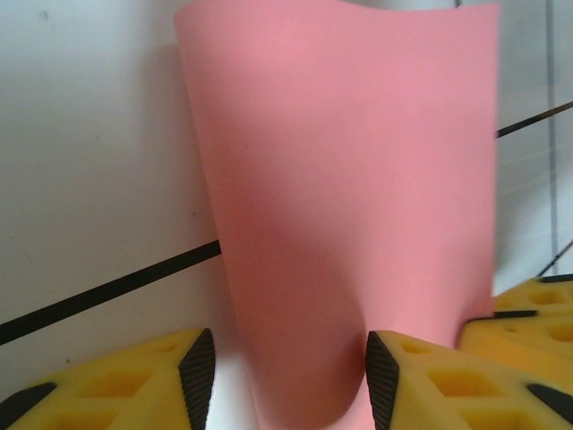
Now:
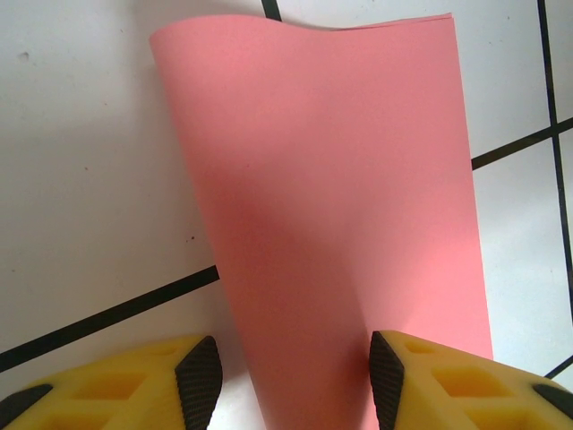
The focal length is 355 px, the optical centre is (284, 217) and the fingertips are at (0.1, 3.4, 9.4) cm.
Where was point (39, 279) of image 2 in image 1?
[41, 246]
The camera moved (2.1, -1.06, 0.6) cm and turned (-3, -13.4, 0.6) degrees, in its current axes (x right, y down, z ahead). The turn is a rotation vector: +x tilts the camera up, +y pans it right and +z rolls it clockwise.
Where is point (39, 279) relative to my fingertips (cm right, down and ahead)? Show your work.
Match in image 1: (41, 246)
Lens distortion: small
Without the rotation = (41, 246) rotated by (3, 13.4, -0.6) degrees = (148, 227)
Parallax in x = 148 − 39 = 109 px
Pixels from centre = 148 − 284 = -136 px
Depth = (focal length × move right − pixels from centre × move ahead) ÷ parallax = (355 × 2.1 − (-136) × 0.6) ÷ 109 = (745.5 − (-81.6)) ÷ 109 = 827.1 ÷ 109 = 7.6 cm
Right of the camera = (x − centre x) × depth ÷ focal length = (39 − 284) × 7.6 ÷ 355 = -5.2 cm
Down from the camera = (y − centre y) × depth ÷ focal length = (279 − 217) × 7.6 ÷ 355 = 1.3 cm
From the fingertips = (right, down, depth) − fingertips = (-5.2, 1.3, 7.6) − (0.1, 3.4, 9.4) = (-5.3, -2.1, -1.8) cm
Would closing now pinch that exact spot? no
